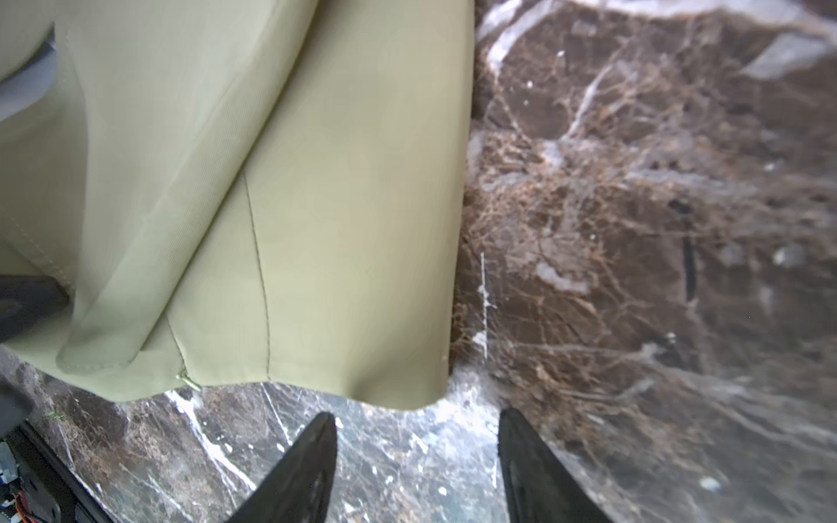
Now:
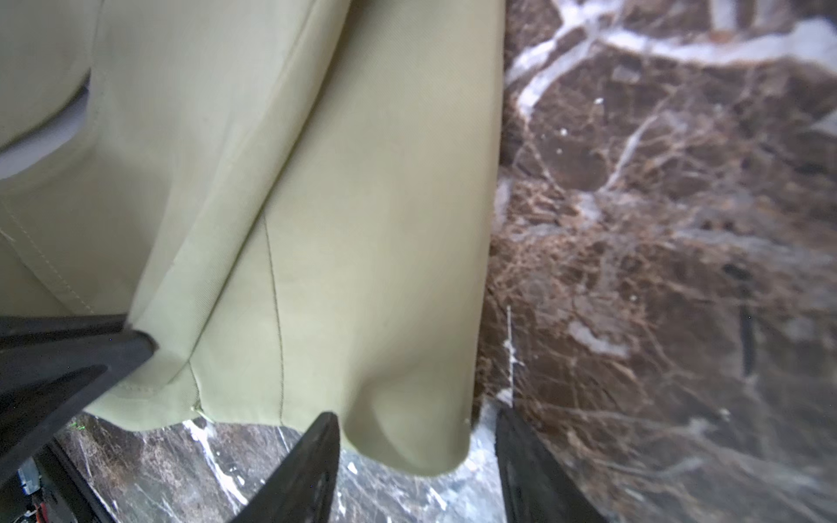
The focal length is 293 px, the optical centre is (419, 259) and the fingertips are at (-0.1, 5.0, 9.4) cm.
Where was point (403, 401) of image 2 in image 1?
[386, 350]
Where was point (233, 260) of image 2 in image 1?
[210, 220]
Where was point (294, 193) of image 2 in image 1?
[274, 151]
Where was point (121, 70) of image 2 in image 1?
[89, 25]
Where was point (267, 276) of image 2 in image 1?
[249, 237]
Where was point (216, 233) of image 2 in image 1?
[198, 186]
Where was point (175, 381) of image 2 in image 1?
[153, 350]
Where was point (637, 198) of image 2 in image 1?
[595, 143]
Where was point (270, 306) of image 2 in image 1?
[252, 266]
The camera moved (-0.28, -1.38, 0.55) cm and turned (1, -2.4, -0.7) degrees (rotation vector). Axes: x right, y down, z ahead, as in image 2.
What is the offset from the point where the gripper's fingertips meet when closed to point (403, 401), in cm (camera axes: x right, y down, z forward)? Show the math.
In image 1: (386, 350)
Lens distortion: small
With the camera's turn undone = (386, 350) rotated by (-1, 2.4, 0.7) degrees = (397, 355)
Disparity in y = 355 - 401 = -46 px
Pixels from centre = 355 - 259 = 96 px
Depth = (focal length · move down - pixels from centre · move ahead) / disparity = (293 · (-1.38) - 96 · 0.55) / (-46) = (-404.34 - 52.8) / (-46) = -457.14 / (-46) = 9.9 cm
Right of the camera ≈ -0.5 cm
Down from the camera ≈ 4.5 cm
From the fingertips = (right, down, depth) - fingertips = (-0.5, 4.5, 9.9) - (-0.1, 5.0, 9.4) = (-0.4, -0.5, 0.5) cm
Between the fingers? maybe
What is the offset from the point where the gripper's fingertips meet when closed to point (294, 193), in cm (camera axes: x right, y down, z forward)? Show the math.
In image 1: (274, 151)
Lens distortion: small, but non-square pixels can throw off triangulation
Depth ≈ 10.6 cm
Right of the camera ≈ -4.5 cm
Down from the camera ≈ -2.2 cm
From the fingertips = (right, down, depth) - fingertips = (-4.5, -2.2, 10.6) - (-0.1, 5.0, 9.4) = (-4.4, -7.2, 1.2) cm
Between the fingers? no
